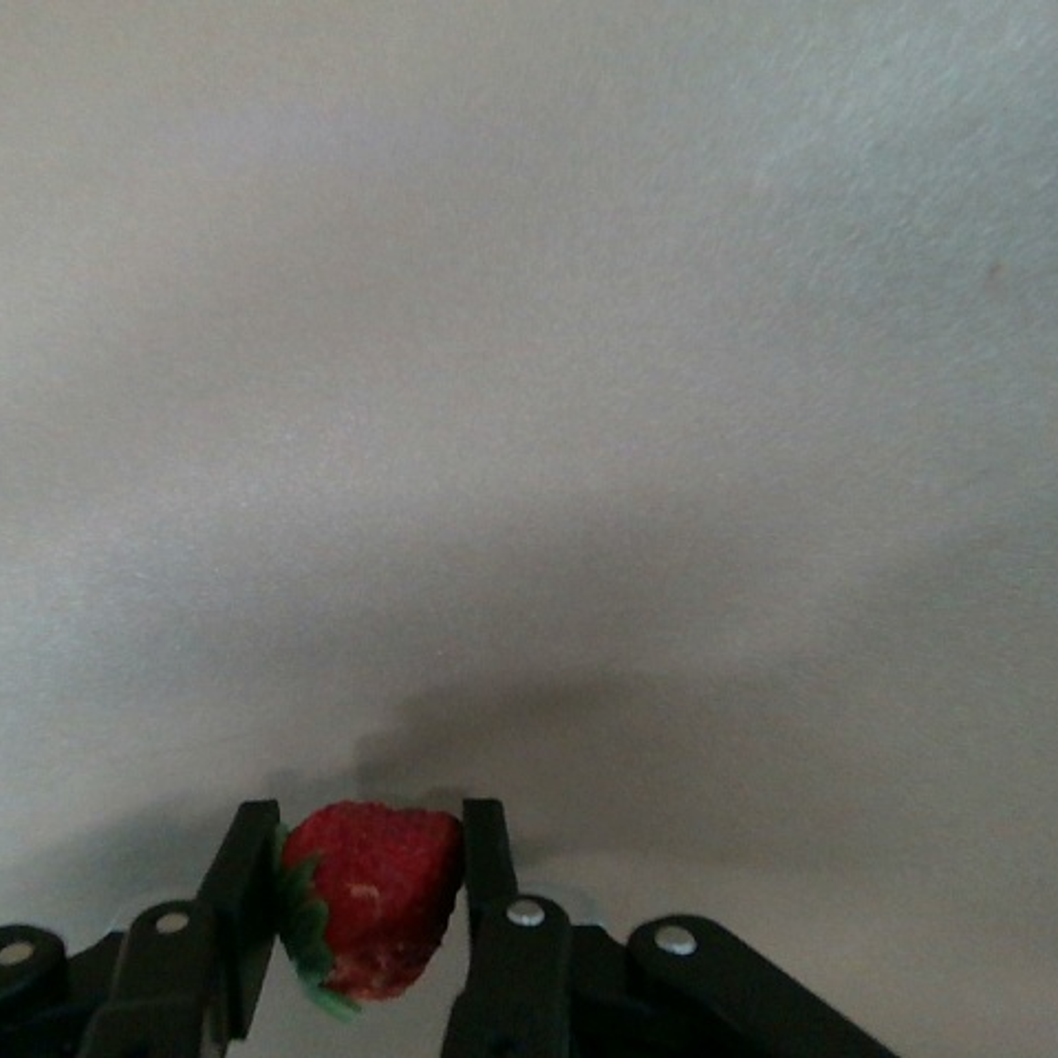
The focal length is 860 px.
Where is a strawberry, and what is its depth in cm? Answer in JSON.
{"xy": [369, 871], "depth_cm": 14.0}
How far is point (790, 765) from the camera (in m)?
0.157
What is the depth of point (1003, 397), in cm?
13.8
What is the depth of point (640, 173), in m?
0.147
